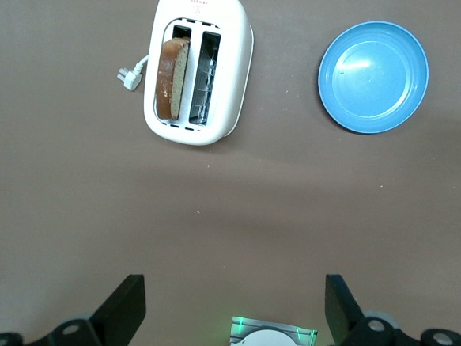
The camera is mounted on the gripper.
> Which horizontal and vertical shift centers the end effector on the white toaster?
2.2cm left and 16.5cm up
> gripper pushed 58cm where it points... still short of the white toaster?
Nope
